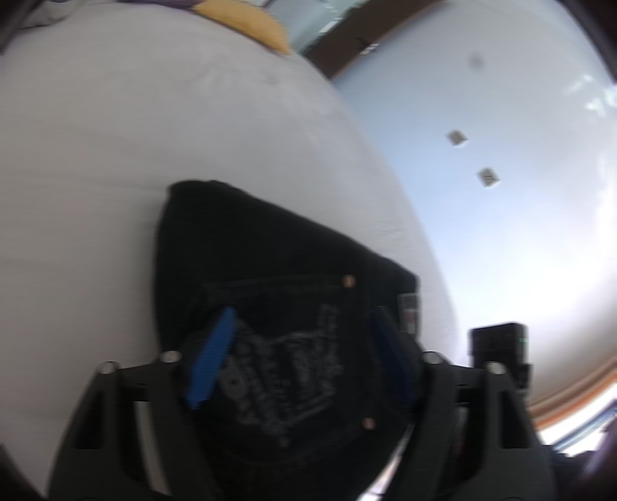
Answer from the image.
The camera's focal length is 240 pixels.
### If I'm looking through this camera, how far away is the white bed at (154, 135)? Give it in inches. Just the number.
6.6

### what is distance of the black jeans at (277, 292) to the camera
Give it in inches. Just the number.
5.8

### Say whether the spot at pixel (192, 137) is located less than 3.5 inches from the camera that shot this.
No

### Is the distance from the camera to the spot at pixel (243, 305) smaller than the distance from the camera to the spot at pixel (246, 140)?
Yes

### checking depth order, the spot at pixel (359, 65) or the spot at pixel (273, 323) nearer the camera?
spot at pixel (273, 323)

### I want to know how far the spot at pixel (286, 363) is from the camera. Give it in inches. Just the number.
5.3

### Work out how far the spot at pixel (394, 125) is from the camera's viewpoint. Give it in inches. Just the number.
63.8

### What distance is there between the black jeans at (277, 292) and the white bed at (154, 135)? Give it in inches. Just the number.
7.2

